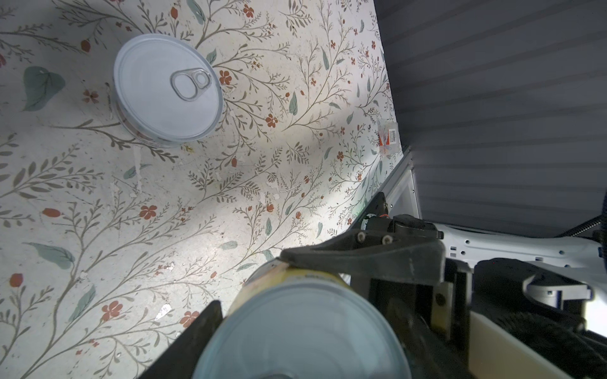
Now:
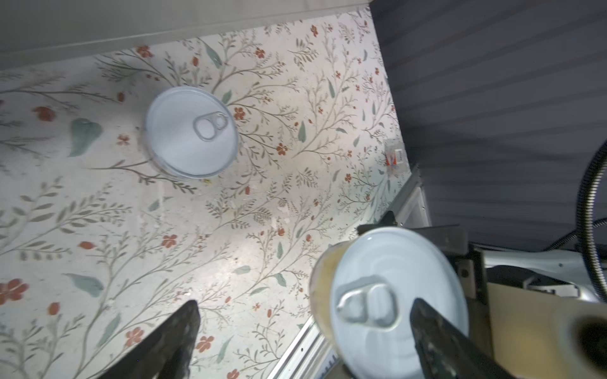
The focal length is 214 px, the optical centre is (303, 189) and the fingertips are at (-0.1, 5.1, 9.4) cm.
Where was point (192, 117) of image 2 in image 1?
[169, 71]
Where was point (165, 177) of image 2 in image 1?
[142, 141]
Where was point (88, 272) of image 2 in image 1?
[55, 241]
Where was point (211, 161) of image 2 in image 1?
[192, 124]
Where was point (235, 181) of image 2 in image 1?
[221, 151]
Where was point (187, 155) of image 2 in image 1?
[164, 115]
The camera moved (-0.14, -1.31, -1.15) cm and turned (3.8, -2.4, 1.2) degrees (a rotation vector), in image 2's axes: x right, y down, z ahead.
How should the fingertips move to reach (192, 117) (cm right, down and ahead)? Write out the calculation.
Same point in image 1: (169, 71)
Lens distortion: small, but non-square pixels can throw off triangulation
Depth by eye: about 18.7 cm
Right of the camera: about -9.8 cm
Down from the camera: about -6.0 cm
From the fingertips = (right, down, depth) - fingertips = (-9.8, -6.0, 18.7) - (-0.1, 5.1, 9.4) = (-9.7, -11.1, 9.3) cm
Would closing now pinch that exact spot? no
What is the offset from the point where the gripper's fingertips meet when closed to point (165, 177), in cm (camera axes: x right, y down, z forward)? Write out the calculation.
Same point in image 1: (142, 141)
Lens distortion: small, but non-square pixels can throw off triangulation
Depth by eye: about 22.4 cm
Right of the camera: about -14.6 cm
Down from the camera: about -1.2 cm
From the fingertips = (right, down, depth) - fingertips = (-14.6, -1.2, 22.4) - (-0.1, 5.1, 9.4) = (-14.5, -6.3, 13.0) cm
Would closing now pinch that exact spot? no
